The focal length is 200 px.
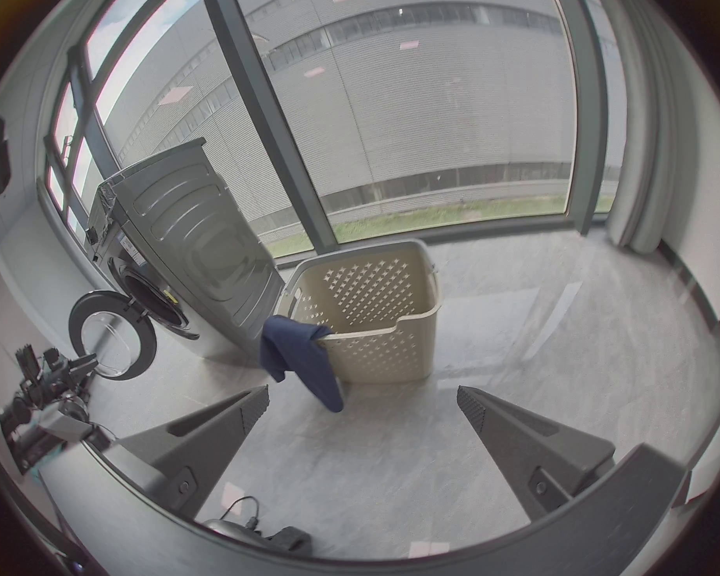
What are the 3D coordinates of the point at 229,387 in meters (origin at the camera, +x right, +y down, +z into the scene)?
(-0.580, 0.444, 0.750)

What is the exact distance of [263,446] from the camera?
54.0cm

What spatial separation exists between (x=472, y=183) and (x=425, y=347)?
35.39 inches

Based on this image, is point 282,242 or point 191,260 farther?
point 282,242

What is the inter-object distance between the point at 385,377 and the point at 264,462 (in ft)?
1.654

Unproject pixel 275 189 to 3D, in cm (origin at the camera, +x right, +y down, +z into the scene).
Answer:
(-46.3, -53.9, 99.5)

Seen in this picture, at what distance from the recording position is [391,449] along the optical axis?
46.3 centimetres

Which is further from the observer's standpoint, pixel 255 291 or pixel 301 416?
pixel 255 291

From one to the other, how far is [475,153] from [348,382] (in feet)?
3.667

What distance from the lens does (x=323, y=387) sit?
0.472 meters

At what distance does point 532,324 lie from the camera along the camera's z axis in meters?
0.575

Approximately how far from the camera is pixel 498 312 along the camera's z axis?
2.154 feet

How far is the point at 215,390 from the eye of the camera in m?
0.756

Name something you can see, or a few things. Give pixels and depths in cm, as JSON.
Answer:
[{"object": "beige laundry basket", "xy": [389, 341], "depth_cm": 40.6}, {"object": "dark blue garment", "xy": [299, 354], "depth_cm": 40.7}, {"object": "grey washing machine", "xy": [194, 228], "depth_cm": 48.5}]

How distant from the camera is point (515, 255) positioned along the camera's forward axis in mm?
815

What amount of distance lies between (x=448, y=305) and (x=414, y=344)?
1.337 ft

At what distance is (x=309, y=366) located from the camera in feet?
1.396
